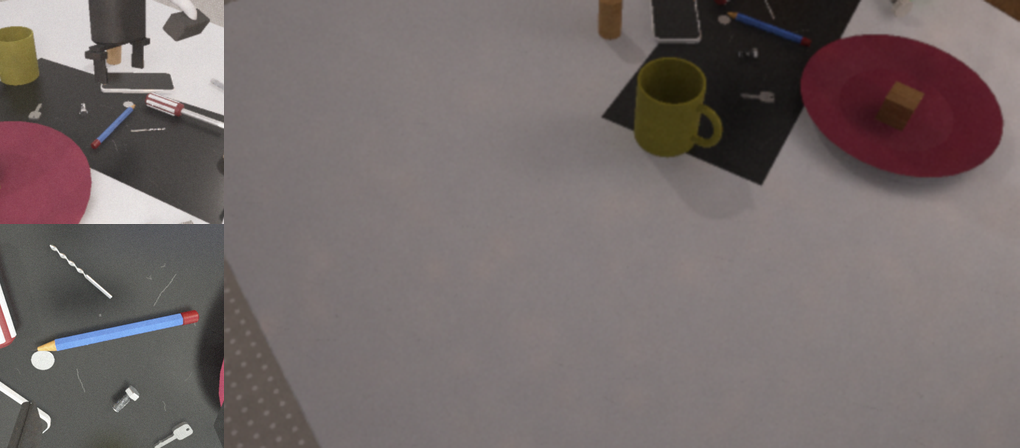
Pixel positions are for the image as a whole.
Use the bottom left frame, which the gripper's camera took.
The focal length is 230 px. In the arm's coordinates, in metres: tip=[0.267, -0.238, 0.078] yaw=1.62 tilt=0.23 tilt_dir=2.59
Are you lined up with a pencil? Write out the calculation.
Pencil: pixel (120, 331)
Spot straight below the gripper: (105, 337)
Error right in the picture ≈ 0.013 m
Error up in the picture ≈ 0.004 m
Picture right, in the arm's axes = (cos(yaw), sin(yaw)) = (cos(1.62), sin(1.62)) = (-0.049, 0.999)
Picture up, in the arm's axes = (-sin(yaw), cos(yaw)) = (-0.999, -0.049)
Move = error right × picture right + error up × picture up = 0.013 × (-0.049, 0.999) + 0.004 × (-0.999, -0.049) = (-0.005, 0.013) m
Target = tip + move = (0.267, -0.238) + (-0.005, 0.013) = (0.262, -0.225) m
Distance to move = √((-0.005)² + 0.013²) = 0.014 m
Lined up (within 0.02 m)? 0.014 < 0.02, so yes
